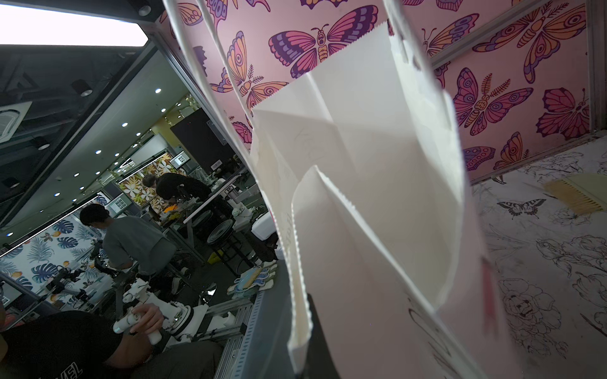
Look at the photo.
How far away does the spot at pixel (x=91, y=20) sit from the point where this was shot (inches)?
18.7 inches.
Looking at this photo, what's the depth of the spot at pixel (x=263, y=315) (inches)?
30.9 inches.
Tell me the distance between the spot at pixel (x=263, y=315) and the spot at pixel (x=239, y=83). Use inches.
30.5 inches.
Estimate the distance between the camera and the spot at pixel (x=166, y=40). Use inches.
26.4 inches.
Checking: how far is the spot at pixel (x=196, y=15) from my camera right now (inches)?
25.4 inches.
